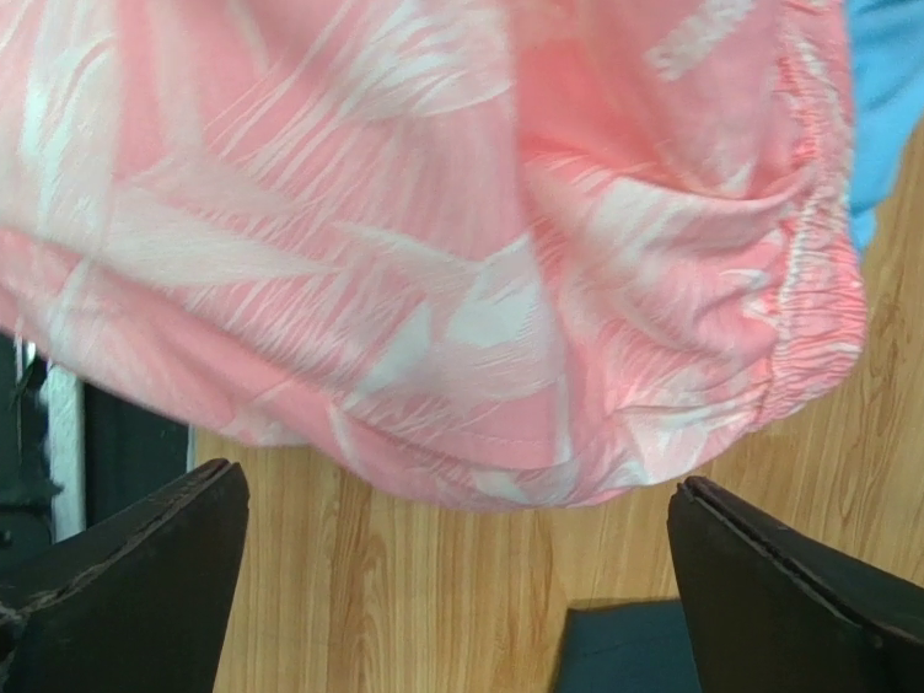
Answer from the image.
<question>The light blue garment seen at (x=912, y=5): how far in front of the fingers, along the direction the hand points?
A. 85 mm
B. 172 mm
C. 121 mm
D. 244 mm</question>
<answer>B.</answer>
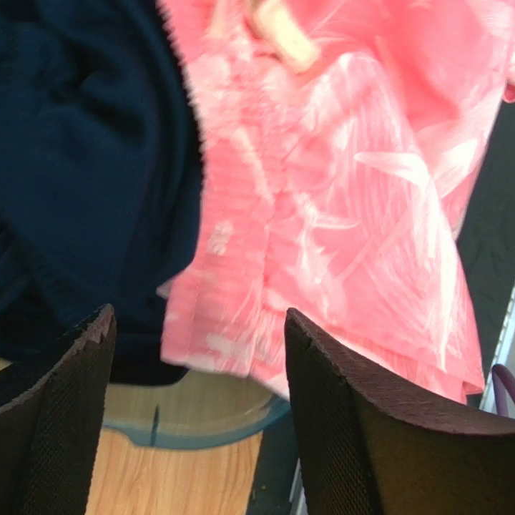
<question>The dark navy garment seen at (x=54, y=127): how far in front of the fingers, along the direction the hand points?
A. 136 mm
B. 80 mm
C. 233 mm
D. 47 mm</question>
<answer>B.</answer>
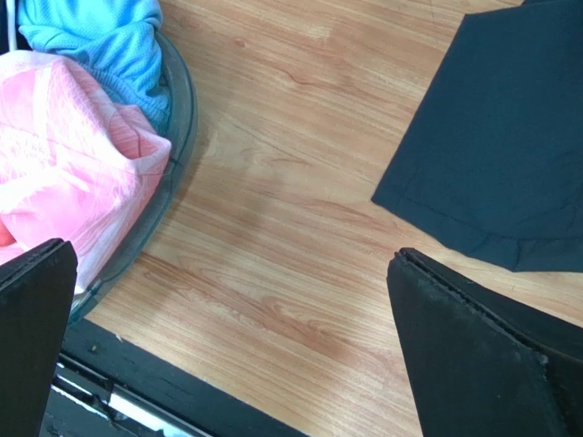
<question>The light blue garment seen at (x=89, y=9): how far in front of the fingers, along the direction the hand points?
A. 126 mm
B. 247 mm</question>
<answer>B.</answer>
